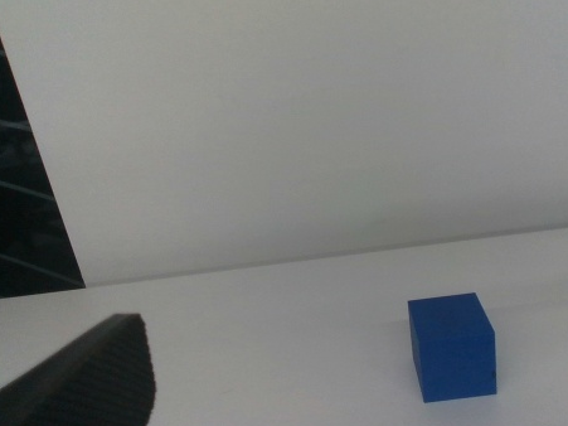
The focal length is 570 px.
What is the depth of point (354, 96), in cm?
58.1
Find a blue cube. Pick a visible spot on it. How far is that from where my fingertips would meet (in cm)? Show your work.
Where the fingertips would meet: pixel (374, 345), depth ~ 11.9 cm
Blue cube: pixel (452, 329), depth ~ 37.6 cm
Ahead = object depth - fingertip depth = 37.6 - 11.9 = 25.7 cm
Right of the fingertips ~ 6.0 cm
Down from the fingertips ~ 5.1 cm
Distance = sqrt(ahead**2 + right**2 + down**2) = sqrt(25.7**2 + 6.0**2 + 5.1**2) = 26.9 cm
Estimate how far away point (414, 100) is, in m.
0.59
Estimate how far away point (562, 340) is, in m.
0.44
